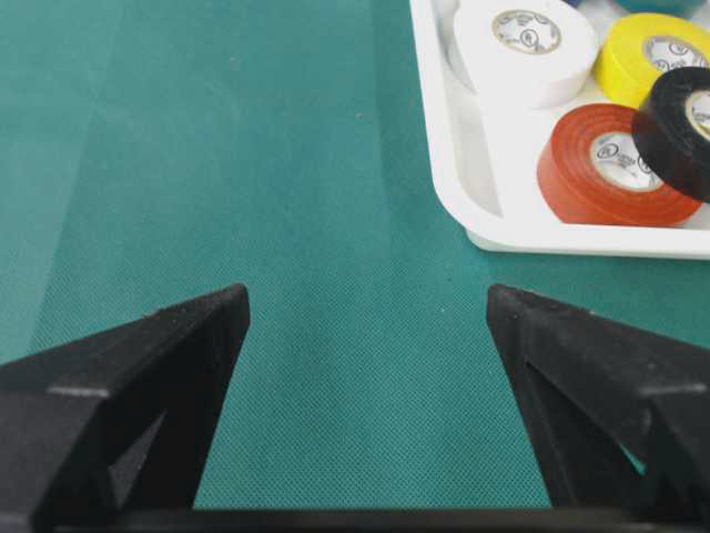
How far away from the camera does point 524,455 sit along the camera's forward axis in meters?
0.26

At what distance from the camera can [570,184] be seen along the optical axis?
0.31 meters

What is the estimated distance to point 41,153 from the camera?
1.106ft

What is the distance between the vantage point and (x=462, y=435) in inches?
10.54

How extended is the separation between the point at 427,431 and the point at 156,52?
0.25 meters

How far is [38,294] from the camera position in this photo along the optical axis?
29.3 centimetres

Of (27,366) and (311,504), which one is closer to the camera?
(27,366)

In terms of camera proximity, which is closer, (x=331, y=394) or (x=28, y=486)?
(x=28, y=486)

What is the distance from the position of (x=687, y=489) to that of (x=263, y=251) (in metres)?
0.25

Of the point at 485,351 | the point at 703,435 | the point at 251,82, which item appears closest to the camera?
the point at 703,435

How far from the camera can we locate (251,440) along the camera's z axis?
0.26 meters

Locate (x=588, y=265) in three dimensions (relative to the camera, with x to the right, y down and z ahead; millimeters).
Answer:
(104, -5, 315)

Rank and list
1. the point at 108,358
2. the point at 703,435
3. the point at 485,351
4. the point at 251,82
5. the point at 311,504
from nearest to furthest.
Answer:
the point at 703,435 < the point at 108,358 < the point at 311,504 < the point at 485,351 < the point at 251,82

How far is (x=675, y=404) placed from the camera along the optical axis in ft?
0.28

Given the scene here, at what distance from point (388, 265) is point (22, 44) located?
234 mm

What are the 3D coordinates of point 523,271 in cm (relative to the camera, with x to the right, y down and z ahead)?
(7.5, -0.2, 31.2)

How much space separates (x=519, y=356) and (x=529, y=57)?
26.3 cm

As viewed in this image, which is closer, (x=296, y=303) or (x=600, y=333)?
(x=600, y=333)

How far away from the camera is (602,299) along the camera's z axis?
0.31m

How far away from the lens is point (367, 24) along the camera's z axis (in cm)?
40.4

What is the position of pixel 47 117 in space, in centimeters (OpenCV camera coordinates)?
(-14.8, -7.8, 35.1)

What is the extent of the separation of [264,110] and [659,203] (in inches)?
7.49

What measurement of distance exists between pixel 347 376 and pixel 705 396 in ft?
0.66
